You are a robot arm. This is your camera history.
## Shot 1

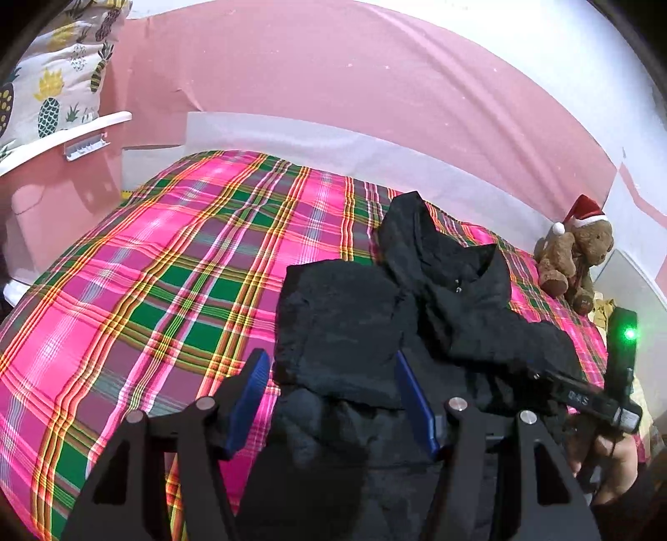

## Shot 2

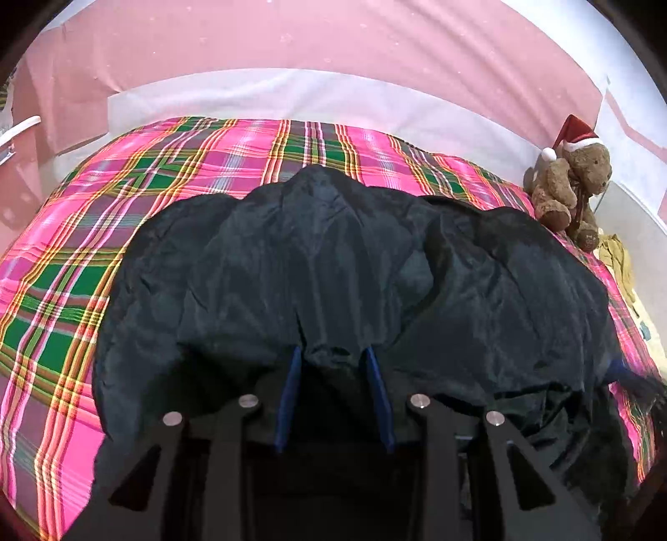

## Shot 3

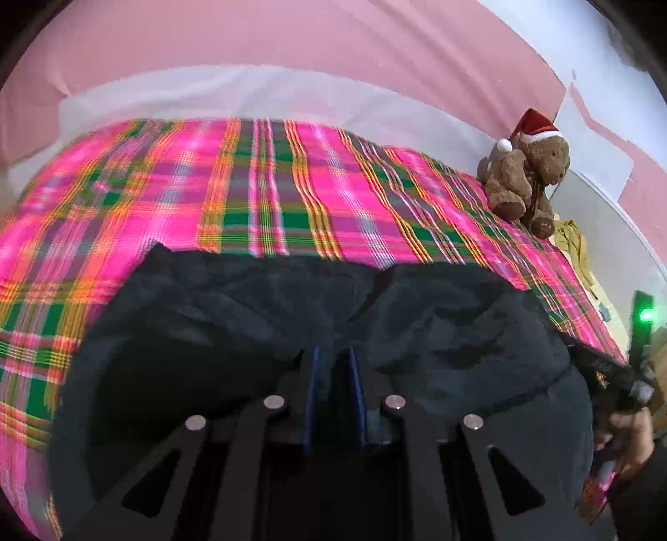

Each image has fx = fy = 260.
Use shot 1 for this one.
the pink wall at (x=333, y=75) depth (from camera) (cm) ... 55.7
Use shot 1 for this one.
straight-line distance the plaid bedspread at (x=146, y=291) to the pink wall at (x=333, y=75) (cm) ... 72.5
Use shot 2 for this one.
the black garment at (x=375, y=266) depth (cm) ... 13.6
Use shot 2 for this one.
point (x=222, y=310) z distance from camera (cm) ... 11.0
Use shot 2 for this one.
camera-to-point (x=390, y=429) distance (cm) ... 6.4
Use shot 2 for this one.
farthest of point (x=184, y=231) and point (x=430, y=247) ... point (x=430, y=247)
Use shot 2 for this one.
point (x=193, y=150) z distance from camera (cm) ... 35.9
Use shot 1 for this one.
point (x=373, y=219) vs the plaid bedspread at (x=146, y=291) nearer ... plaid bedspread at (x=146, y=291)
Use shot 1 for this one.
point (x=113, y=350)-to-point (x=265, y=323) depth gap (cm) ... 10.3
